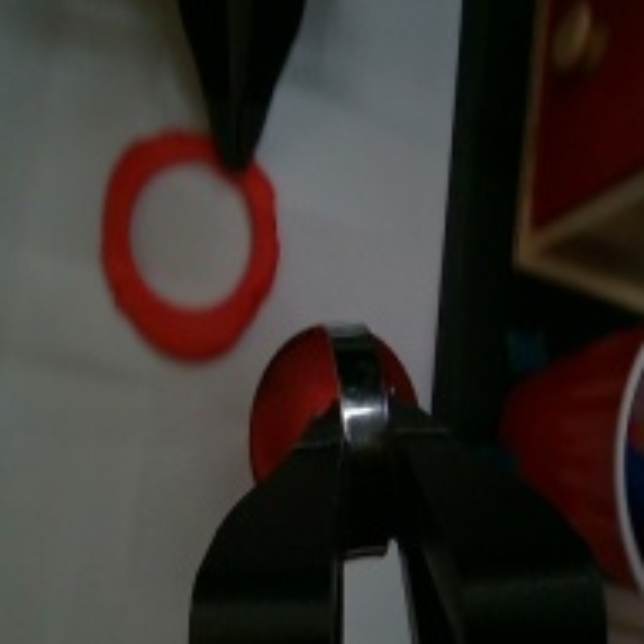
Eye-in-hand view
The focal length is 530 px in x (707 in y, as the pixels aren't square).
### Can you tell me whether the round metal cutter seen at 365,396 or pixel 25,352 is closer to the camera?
round metal cutter seen at 365,396

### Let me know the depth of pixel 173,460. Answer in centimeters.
23.6

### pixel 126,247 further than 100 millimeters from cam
yes

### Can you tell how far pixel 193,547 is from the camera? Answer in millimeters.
233

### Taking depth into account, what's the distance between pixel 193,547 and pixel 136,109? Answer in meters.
0.155

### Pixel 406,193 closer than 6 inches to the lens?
no

